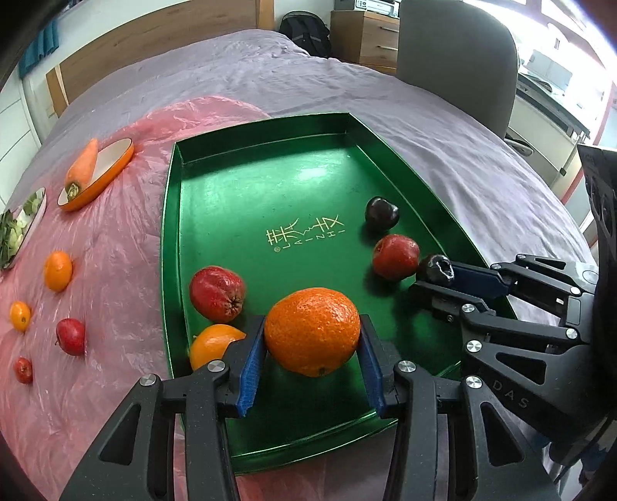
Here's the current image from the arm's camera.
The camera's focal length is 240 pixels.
Who's closer to the camera, the big orange @ column 311, row 331 or the green tray @ column 266, row 200? -> The big orange sits closer.
I'm about to grab the big orange @ column 311, row 331. How wide is it? -> It's about 4.1 cm across.
